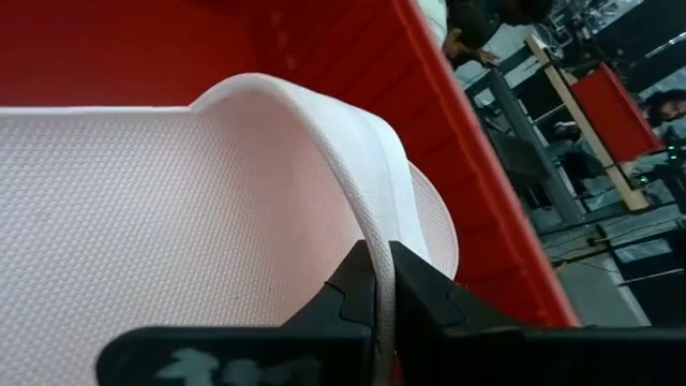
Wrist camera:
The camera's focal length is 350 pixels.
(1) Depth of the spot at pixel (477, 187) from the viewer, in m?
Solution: 0.235 m
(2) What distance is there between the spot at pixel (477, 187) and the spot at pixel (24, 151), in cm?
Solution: 22.8 cm
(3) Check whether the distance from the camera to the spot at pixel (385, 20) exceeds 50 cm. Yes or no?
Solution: No
